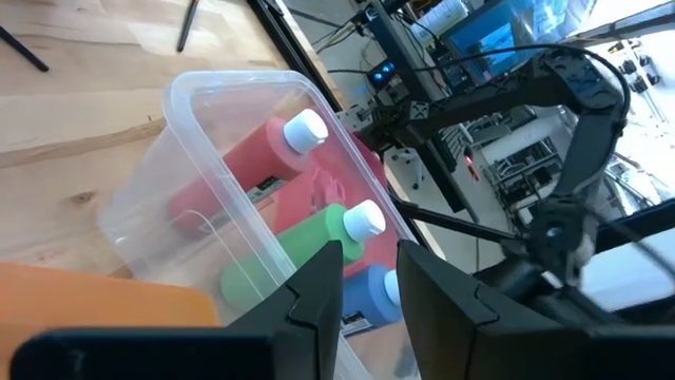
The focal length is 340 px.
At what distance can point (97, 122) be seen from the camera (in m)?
0.30

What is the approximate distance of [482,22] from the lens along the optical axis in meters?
0.91

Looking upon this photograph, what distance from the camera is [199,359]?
35mm

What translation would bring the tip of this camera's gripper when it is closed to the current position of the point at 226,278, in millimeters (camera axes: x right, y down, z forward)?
(-83, 35, 108)

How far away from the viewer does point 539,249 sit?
382mm

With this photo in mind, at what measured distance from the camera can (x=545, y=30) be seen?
3.561 ft

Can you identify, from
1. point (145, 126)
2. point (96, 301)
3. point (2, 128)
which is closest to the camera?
point (96, 301)

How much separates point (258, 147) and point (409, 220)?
21.42 inches

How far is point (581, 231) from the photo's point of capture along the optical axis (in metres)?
0.36

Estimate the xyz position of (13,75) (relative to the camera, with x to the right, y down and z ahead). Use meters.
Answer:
(-0.256, -0.092, 0.265)

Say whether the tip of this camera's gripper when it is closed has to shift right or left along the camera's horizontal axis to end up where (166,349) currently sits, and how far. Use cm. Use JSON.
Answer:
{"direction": "left", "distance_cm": 2.8}

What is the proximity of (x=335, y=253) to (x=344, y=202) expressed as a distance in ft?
0.86

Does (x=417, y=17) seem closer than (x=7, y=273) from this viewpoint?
No

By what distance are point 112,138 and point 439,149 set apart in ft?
3.16

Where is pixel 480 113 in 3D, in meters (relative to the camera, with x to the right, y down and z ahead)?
(0.231, -0.132, 0.561)

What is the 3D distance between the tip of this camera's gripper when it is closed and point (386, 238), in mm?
244

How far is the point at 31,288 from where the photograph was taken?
0.16 m

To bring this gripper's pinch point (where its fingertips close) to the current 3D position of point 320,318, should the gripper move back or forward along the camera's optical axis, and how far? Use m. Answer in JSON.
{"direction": "back", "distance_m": 0.048}

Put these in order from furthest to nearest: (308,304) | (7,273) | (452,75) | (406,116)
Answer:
(452,75) → (406,116) → (7,273) → (308,304)

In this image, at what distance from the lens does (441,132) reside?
110.6cm

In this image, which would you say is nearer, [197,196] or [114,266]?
[197,196]

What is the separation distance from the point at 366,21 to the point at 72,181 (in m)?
1.07

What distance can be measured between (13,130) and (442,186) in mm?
1065

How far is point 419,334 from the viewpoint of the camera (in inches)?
3.36

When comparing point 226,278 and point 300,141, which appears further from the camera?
point 300,141

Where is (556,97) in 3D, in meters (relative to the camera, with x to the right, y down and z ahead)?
(0.316, -0.140, 0.496)

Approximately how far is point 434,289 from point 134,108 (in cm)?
36.5
